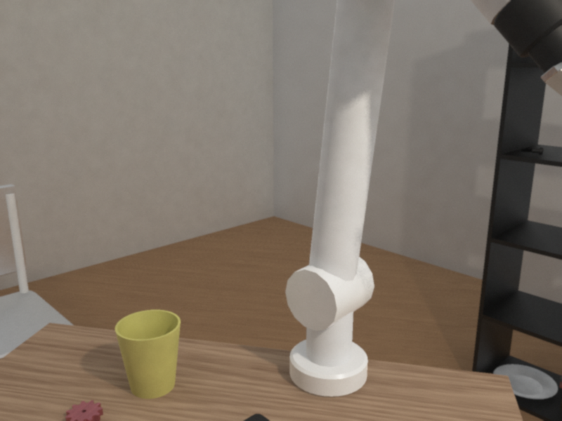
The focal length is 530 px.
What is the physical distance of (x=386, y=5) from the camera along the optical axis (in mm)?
595

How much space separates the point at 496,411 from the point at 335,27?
539mm

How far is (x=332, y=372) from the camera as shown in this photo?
731mm

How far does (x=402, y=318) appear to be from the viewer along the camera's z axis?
265.2 centimetres

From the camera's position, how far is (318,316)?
2.324 feet

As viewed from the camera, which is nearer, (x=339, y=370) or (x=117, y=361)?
(x=339, y=370)

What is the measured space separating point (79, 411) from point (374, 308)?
2221mm

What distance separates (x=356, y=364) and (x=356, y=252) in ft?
0.556

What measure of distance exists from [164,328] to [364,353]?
0.295 m

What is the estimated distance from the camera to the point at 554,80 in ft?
1.513

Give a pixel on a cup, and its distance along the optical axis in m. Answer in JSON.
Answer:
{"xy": [149, 354], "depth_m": 0.702}

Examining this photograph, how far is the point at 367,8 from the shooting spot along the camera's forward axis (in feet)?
1.933

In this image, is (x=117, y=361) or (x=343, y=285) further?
(x=117, y=361)

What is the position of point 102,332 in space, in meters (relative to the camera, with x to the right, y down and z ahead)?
(-0.307, 0.211, 0.907)

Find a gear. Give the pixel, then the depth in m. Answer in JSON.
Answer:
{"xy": [85, 412], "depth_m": 0.689}

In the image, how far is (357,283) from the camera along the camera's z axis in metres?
0.723

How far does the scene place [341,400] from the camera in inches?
28.62

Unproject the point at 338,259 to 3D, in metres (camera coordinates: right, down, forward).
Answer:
(0.075, 0.064, 0.694)

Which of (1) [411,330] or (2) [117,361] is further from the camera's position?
(1) [411,330]
